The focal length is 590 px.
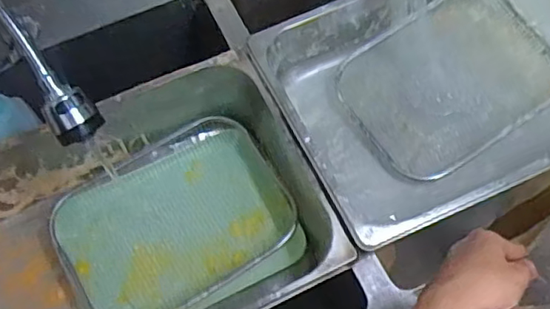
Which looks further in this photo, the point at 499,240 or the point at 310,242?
the point at 310,242

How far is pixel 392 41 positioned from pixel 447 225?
340 mm

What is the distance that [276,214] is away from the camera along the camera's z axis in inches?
32.14

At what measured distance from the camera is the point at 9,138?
0.762 metres

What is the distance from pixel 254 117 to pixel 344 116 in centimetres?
12.6

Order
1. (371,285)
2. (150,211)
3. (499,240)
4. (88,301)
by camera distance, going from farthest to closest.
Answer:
(150,211)
(88,301)
(371,285)
(499,240)

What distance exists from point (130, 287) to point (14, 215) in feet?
0.684

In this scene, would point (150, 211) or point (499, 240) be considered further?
point (150, 211)

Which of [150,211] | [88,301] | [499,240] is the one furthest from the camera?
[150,211]

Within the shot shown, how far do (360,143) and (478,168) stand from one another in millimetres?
163

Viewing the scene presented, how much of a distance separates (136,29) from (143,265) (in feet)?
1.175

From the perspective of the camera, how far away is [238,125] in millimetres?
833

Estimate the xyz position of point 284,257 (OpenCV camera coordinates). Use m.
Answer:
(0.013, 0.140, 0.791)

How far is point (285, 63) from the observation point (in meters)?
0.843

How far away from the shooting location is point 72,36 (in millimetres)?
845

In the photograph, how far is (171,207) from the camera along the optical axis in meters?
0.833

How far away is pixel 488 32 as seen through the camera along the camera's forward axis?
88.8 cm

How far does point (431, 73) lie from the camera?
2.790 feet

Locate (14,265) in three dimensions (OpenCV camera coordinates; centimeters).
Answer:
(-38.2, 16.3, 85.5)

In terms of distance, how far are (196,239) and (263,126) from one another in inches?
7.22

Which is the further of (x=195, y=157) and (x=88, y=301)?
(x=195, y=157)

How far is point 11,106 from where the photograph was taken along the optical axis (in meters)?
0.785

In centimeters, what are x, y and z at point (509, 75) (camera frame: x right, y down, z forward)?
(33.9, -11.4, 85.0)
